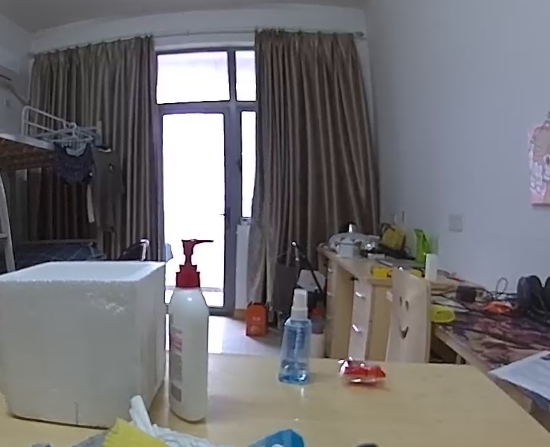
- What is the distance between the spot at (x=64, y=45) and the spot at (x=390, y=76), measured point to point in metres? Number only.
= 3.13
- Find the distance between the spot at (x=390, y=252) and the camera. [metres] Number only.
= 2.87
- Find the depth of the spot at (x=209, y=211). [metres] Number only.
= 4.01
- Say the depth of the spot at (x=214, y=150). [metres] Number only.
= 4.03
